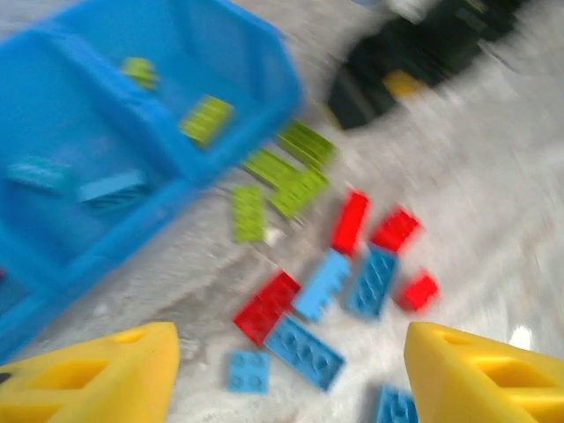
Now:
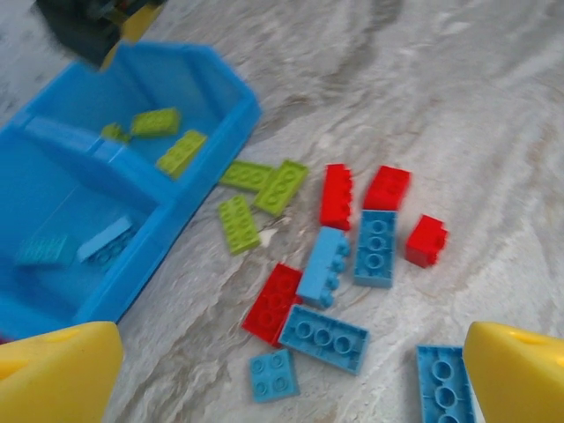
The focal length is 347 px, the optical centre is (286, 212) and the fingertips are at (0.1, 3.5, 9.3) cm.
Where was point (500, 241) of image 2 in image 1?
[476, 313]
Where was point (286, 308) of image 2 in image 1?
[276, 314]
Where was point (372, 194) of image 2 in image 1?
[381, 230]
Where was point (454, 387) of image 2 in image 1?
out of view
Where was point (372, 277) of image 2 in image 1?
[361, 311]
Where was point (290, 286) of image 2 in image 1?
[286, 295]
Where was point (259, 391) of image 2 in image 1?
[235, 383]
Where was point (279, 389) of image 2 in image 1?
[254, 386]
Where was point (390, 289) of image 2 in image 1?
[373, 325]
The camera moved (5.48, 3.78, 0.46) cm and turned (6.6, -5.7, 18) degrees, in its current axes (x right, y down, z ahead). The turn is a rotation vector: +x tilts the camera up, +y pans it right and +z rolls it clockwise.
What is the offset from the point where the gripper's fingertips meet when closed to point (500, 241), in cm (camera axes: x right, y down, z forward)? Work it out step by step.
Match in image 1: (476, 313)
Lens distortion: small
Corrected for the turn = (476, 313) rotated by (-6.6, 5.7, -18) degrees = (562, 289)
Parallax in x = 562 - 500 = 62 px
Pixels from centre = 562 - 286 = 276 px
Depth = (focal length * move right - pixels from centre * move ahead) / parallax = (347 * 5.48 - 276 * 0.46) / 62 = (1901.56 - 126.96) / 62 = 1774.6 / 62 = 28.6 cm
Right of the camera ≈ 17.9 cm
Down from the camera ≈ 2.5 cm
Offset = (right, down, depth) - fingertips = (17.9, 2.5, 28.6) - (0.1, 3.5, 9.3) = (17.8, -1.0, 19.3) cm
If I closed now, would that point be between the fingertips? no
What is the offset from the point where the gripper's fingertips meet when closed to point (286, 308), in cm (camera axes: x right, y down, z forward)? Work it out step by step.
Match in image 1: (276, 314)
Lens distortion: small
Corrected for the turn = (276, 314) rotated by (-6.6, 5.7, -18) degrees = (350, 352)
Parallax in x = 350 - 286 = 64 px
Pixels from centre = 350 - 286 = 64 px
Depth = (focal length * move right - pixels from centre * move ahead) / parallax = (347 * 5.48 - 64 * 0.46) / 64 = (1901.56 - 29.44) / 64 = 1872.12 / 64 = 29.3 cm
Right of the camera = (x - centre x) * depth / focal length = (286 - 286) * 29.3 / 347 = 0.0 cm
Down from the camera = (y - centre y) * depth / focal length = (308 - 212) * 29.3 / 347 = 8.1 cm
Offset = (right, down, depth) - fingertips = (0.0, 8.1, 29.3) - (0.1, 3.5, 9.3) = (-0.1, 4.6, 20.0) cm
If I closed now, would that point be between the fingertips? no
